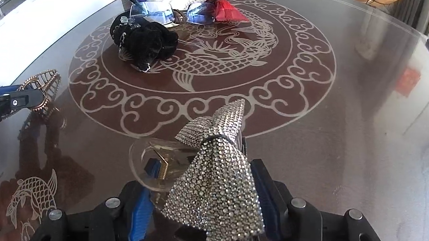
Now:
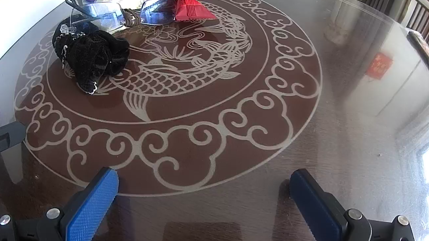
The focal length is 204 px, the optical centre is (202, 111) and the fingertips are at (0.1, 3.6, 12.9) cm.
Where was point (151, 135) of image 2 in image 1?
[195, 101]
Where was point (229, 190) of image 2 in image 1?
[255, 142]
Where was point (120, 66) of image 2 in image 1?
[170, 52]
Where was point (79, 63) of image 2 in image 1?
[138, 46]
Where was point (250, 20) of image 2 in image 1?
[278, 24]
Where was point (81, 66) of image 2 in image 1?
[139, 48]
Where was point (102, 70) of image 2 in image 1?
[156, 53]
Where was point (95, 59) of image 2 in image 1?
[151, 44]
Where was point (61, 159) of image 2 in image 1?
[115, 117]
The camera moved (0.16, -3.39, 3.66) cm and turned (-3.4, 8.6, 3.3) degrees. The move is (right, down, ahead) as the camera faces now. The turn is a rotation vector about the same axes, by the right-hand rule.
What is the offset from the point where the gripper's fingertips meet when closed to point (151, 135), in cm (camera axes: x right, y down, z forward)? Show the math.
Same point in image 1: (195, 101)
Lens distortion: small
Corrected for the turn = (195, 101) rotated by (3.4, -8.6, -3.3) degrees = (163, 90)
Shift in y = 90 - 135 = -45 px
Pixels from centre = 90 - 111 = -21 px
Depth = (focal length × move down - pixels from centre × move ahead) / shift = (204 × (-3.39) - (-21) × 3.66) / (-45) = (-691.56 - (-76.86)) / (-45) = -614.7 / (-45) = 13.7 cm
Right of the camera = (x - centre x) × depth / focal length = (151 - 202) × 13.7 / 204 = -3.4 cm
Down from the camera = (y - centre y) × depth / focal length = (135 - 111) × 13.7 / 204 = 1.6 cm
Offset = (right, down, depth) - fingertips = (-3.4, 1.6, 13.7) - (0.1, 3.6, 12.9) = (-3.5, -2.0, 0.8) cm
Between the fingers? maybe
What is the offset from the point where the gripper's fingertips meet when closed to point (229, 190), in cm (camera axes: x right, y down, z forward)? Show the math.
Same point in image 1: (255, 142)
Lens distortion: small
Corrected for the turn = (255, 142) rotated by (3.4, -8.6, -3.3) degrees = (224, 127)
Shift in y = 127 - 190 = -63 px
Pixels from centre = 127 - 111 = 16 px
Depth = (focal length × move down - pixels from centre × move ahead) / shift = (204 × (-3.39) - 16 × 3.66) / (-63) = (-691.56 - 58.56) / (-63) = -750.12 / (-63) = 11.9 cm
Right of the camera ≈ 1.7 cm
Down from the camera ≈ 4.9 cm
Offset = (right, down, depth) - fingertips = (1.7, 4.9, 11.9) - (0.1, 3.6, 12.9) = (1.6, 1.3, -1.0) cm
Between the fingers? yes
